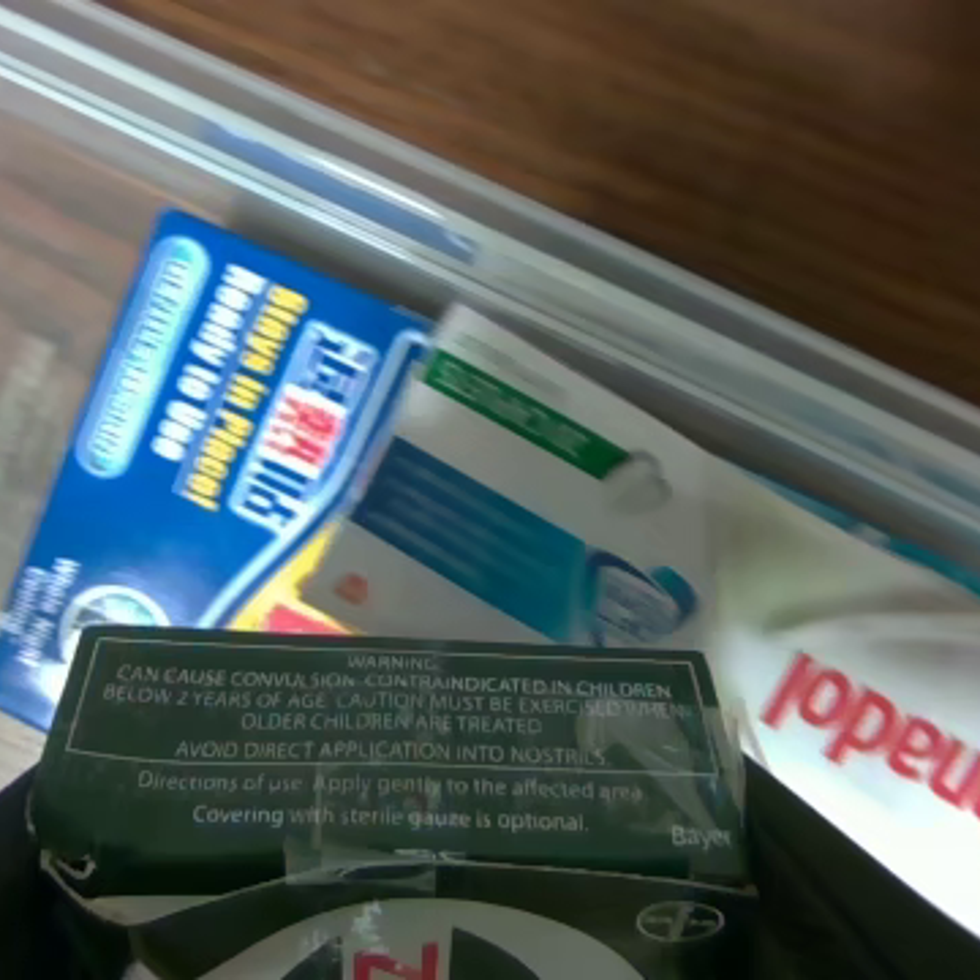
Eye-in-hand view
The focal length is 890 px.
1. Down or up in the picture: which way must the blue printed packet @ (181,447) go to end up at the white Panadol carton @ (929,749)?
Down.
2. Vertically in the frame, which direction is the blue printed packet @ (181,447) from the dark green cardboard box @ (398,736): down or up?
Up.
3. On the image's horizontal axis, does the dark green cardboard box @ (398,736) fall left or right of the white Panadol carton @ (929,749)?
Left.
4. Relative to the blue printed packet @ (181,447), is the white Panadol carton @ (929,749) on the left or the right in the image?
Right.
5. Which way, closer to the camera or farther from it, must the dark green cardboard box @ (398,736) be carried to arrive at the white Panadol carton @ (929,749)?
Farther.
